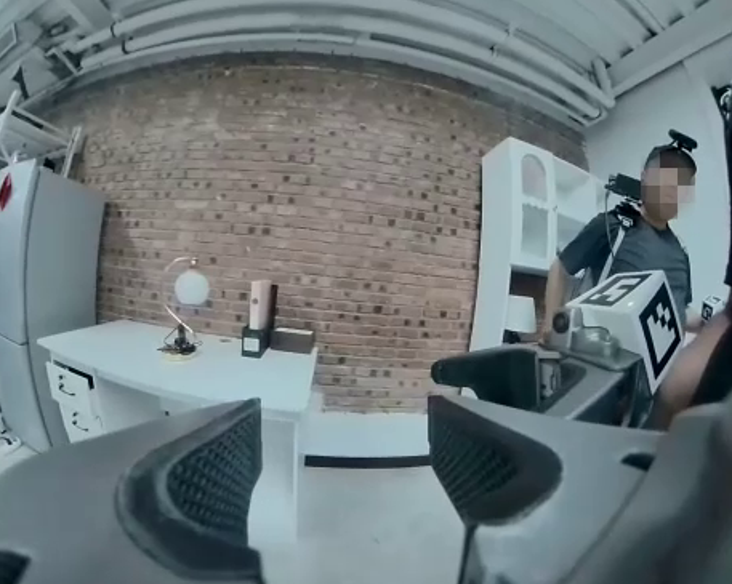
> Camera distance of the lamp @ column 194, row 288?
1: 45.9 cm 2: 76.5 cm 3: 127.4 cm
2
> Is the distance from the camera to pixel column 260, row 316 greater than the distance to pixel column 409, row 79?
1: No 2: Yes
1
> What's the z-distance of pixel column 250, row 444 from the camera?
1: 8.2 cm 2: 12.8 cm
1
> Give the depth of pixel column 351, row 312 relative to the camera.
1: 33.1 cm 2: 124.2 cm 3: 64.1 cm 4: 240.4 cm
2
> Camera-to-pixel column 454, row 320 range?
1: 133.2 cm 2: 61.8 cm
1
> From where the camera stands, is pixel column 242, row 172 or pixel column 508, row 389 closer?
1: pixel column 242, row 172 2: pixel column 508, row 389
2
> Length of the straight line joining the lamp @ column 194, row 288 and pixel column 260, row 316?
1: 4.2 cm 2: 28.7 cm 3: 7.9 cm 4: 15.1 cm
2
